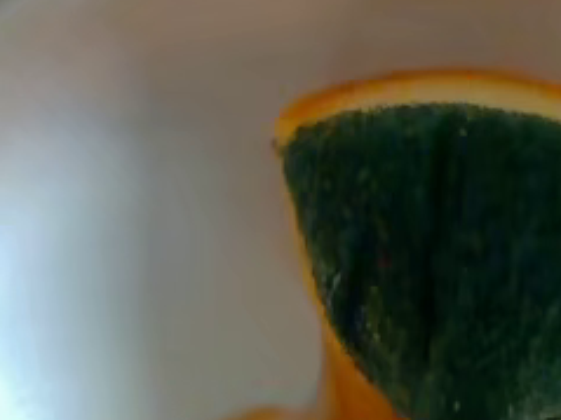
The z-distance from the camera to the sponge @ [515, 273] is 8.3 centimetres.
Measured in 3D, the distance from the spot at [397, 224] to the sponge @ [515, 273] is 1.4 centimetres.
The image puts the spot at [494, 217] at a depth of 8.3 centimetres.
Seen from the camera, the spot at [496, 245] lies at a depth of 8.3 centimetres.
The camera is separated from the spot at [543, 393] by 8.2 centimetres.
